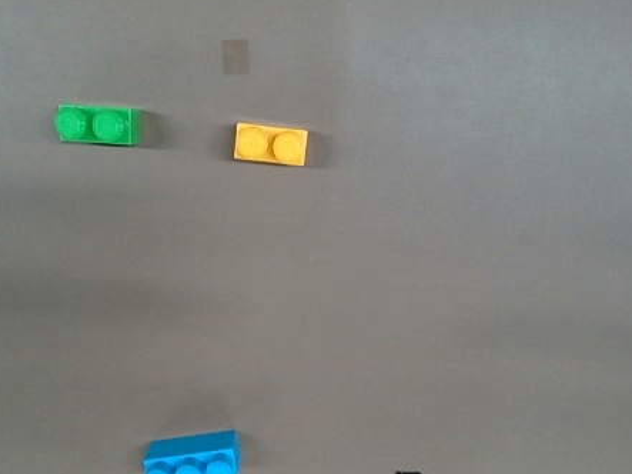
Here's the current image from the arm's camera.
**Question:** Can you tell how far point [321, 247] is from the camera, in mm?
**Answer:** 551 mm

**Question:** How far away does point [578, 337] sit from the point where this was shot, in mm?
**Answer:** 590 mm

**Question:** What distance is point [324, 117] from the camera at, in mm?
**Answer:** 527 mm

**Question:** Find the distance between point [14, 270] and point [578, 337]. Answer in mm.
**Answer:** 581 mm

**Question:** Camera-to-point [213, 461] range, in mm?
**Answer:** 545 mm

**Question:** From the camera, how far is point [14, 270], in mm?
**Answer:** 530 mm

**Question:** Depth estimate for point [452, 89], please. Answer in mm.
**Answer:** 531 mm

